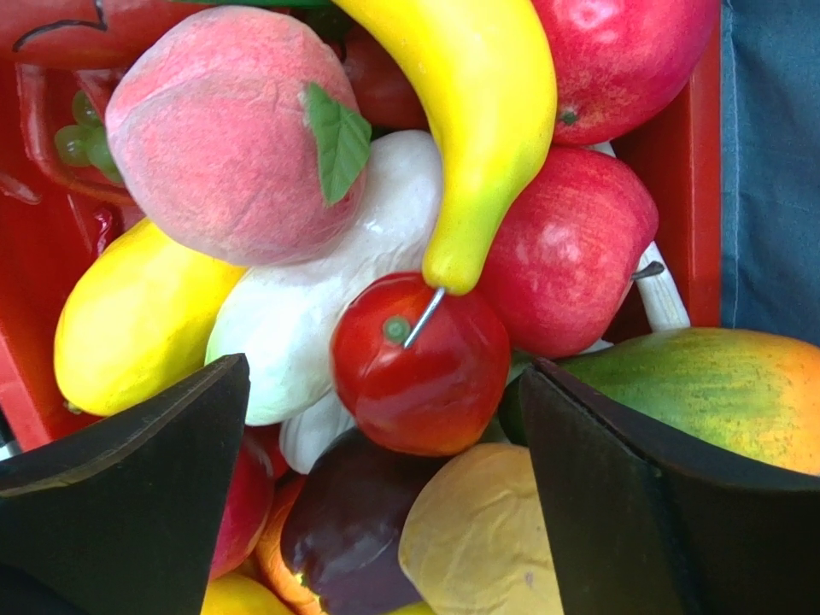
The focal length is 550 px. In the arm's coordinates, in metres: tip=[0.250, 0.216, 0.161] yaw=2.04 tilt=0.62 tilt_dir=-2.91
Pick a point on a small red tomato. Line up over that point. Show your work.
Small red tomato: at (420, 365)
Spot straight below the gripper: (380, 368)
Offset right in the image ≈ 0.010 m
Offset up in the image ≈ 0.002 m
Image right, in the arm's axes = (cos(yaw), sin(yaw)) = (cos(2.04), sin(2.04)) = (-0.452, 0.892)
Image up, in the arm's axes = (-sin(yaw), cos(yaw)) = (-0.892, -0.452)
Move = offset right × image right + offset up × image up = 0.010 × (-0.452, 0.892) + 0.002 × (-0.892, -0.452) = (-0.006, 0.008) m
New position = tip + move = (0.250, 0.216) + (-0.006, 0.008) = (0.244, 0.224) m
Length of the move = √((-0.006)² + 0.008²) = 0.010 m
Lined up already (within 0.02 m)? 0.010 < 0.02, so yes
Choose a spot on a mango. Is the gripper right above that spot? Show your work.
Mango: at (729, 391)
Spot straight below the gripper: (380, 368)
Offset right in the image ≈ 0.114 m
Offset up in the image ≈ -0.020 m
Image right, in the arm's axes = (cos(yaw), sin(yaw)) = (cos(2.04), sin(2.04)) = (-0.452, 0.892)
Image up, in the arm's axes = (-sin(yaw), cos(yaw)) = (-0.892, -0.452)
Move = offset right × image right + offset up × image up = 0.114 × (-0.452, 0.892) + (-0.020) × (-0.892, -0.452) = (-0.034, 0.111) m
New position = tip + move = (0.250, 0.216) + (-0.034, 0.111) = (0.216, 0.327) m
Length of the move = √((-0.034)² + 0.111²) = 0.116 m
Lined up (within 0.02 m)? 0.116 ≥ 0.02, so no
